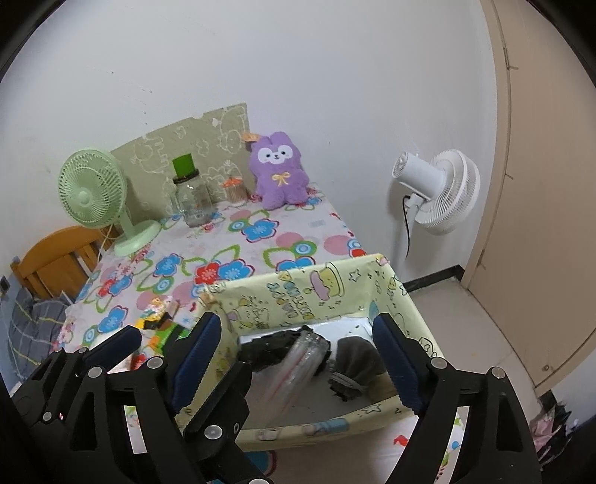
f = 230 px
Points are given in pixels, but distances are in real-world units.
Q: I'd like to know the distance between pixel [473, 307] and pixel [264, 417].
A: 1.318 m
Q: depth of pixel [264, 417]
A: 0.191 m
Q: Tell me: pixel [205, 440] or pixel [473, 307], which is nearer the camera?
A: pixel [205, 440]
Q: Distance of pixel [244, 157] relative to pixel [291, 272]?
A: 0.519 m
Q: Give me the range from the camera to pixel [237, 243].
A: 0.467 m
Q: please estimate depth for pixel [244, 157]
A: 0.620 m
